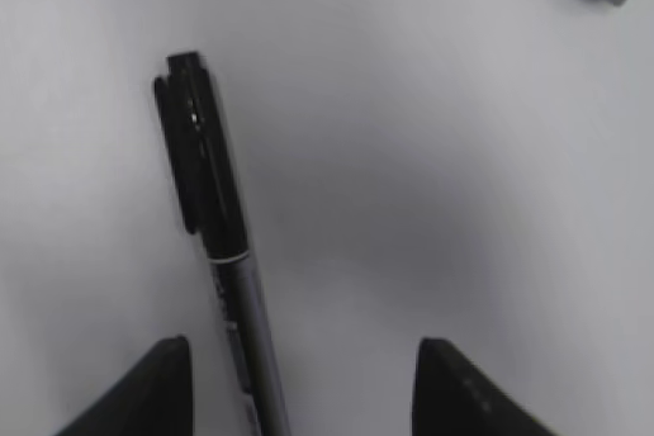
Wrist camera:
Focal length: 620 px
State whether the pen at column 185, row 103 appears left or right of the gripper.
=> left
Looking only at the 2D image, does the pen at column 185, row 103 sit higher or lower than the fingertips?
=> higher
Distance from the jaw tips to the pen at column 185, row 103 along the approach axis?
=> 4.0 cm
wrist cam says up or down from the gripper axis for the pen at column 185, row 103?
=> up
